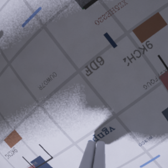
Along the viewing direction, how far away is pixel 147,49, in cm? 11.4 cm
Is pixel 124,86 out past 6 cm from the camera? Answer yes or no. Yes
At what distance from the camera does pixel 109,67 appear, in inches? 4.8 in
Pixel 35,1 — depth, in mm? 122 mm
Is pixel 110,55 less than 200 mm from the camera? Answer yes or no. Yes
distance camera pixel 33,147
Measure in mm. 154 mm
